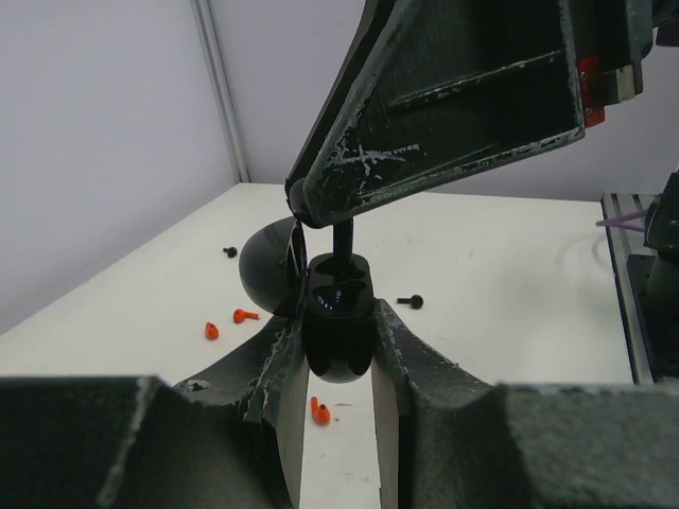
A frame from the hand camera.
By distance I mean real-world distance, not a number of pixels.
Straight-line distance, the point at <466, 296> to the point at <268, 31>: 24.1 inches.
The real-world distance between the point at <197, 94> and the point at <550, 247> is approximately 27.0 inches.
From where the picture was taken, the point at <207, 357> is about 17.7 inches away.
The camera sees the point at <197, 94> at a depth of 31.8 inches.
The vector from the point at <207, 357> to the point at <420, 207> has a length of 16.9 inches.
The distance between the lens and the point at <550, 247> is 21.9 inches.
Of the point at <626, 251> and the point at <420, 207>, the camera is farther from the point at <420, 207>.
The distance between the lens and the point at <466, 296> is 19.2 inches.
